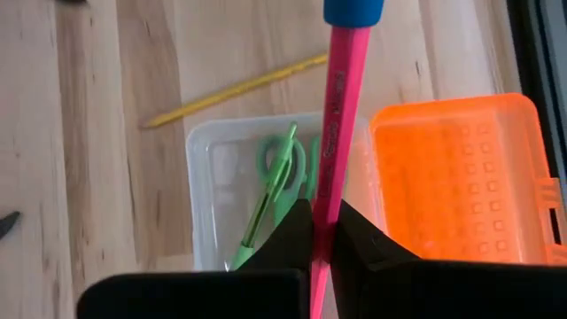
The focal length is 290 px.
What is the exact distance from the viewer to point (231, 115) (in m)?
0.233

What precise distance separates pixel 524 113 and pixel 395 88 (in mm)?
101

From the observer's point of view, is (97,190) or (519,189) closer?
(97,190)

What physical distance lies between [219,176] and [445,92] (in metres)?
0.219

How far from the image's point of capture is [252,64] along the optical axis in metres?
0.240

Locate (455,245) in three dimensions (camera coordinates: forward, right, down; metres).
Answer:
(0.244, 0.144, 0.073)

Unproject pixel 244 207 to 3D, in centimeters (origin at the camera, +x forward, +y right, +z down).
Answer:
(22.6, -3.5, 3.7)

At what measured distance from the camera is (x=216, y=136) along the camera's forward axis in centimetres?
22.8

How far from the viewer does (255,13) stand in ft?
0.801

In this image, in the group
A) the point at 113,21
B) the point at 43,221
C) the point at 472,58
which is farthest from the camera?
the point at 472,58

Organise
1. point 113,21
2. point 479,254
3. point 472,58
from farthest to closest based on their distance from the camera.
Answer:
point 472,58 > point 479,254 > point 113,21

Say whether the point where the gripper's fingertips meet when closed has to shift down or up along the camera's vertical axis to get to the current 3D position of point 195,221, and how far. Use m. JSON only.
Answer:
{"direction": "down", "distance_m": 0.028}

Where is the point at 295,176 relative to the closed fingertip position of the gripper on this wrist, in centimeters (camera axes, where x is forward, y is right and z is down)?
(11.3, -0.5, -0.6)

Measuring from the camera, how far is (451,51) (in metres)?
0.272

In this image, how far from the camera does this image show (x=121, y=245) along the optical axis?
0.212 metres

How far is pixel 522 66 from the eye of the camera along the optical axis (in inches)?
10.92

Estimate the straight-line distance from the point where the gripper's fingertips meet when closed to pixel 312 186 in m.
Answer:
0.116

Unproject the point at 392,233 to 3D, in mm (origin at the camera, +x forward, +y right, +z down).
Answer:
(240, 88, 61)

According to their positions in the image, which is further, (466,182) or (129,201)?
(466,182)

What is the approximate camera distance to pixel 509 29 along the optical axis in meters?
0.285

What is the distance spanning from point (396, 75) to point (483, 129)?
0.288 feet

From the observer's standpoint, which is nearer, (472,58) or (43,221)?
(43,221)

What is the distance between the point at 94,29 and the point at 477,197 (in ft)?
1.130

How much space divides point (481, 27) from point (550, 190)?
0.546ft

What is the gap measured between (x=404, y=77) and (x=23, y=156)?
1.026 ft

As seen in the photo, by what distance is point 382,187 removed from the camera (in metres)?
0.242

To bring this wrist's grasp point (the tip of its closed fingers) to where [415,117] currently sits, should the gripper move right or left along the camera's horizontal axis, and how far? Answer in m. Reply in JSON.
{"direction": "right", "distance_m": 0.095}
